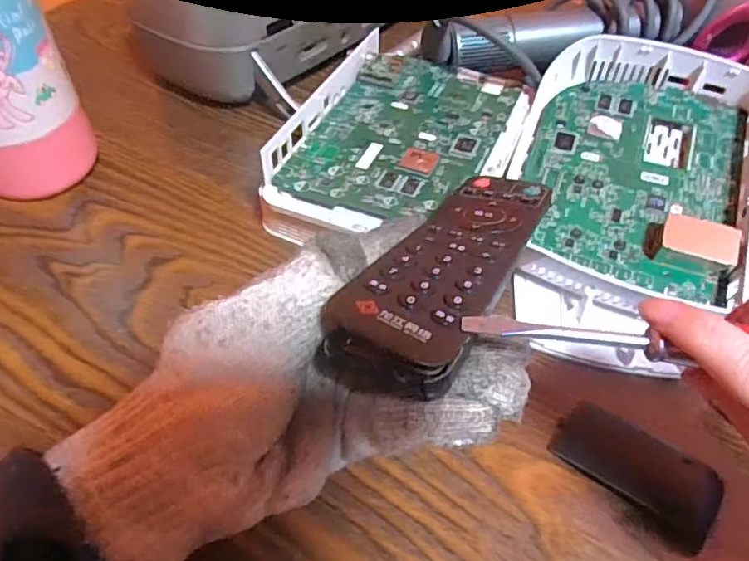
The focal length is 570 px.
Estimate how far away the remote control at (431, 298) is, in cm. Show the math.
Edges: (482, 175), (365, 388)
Real size parallel to the image plane ≈ 9.9 cm
Apparent size = √((482 − 365)² + (388 − 175)²) = 243 px
Depth = focal length × real size / apparent size = 570 × 9.9 / 243 = 23.2 cm
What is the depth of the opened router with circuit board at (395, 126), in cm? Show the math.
Edges: (260, 149), (515, 148)
Real size parallel to the image plane ≈ 15.8 cm
Apparent size = √((515 − 260)² + (149 − 148)²) = 255 px
Depth = focal length × real size / apparent size = 570 × 15.8 / 255 = 35.3 cm
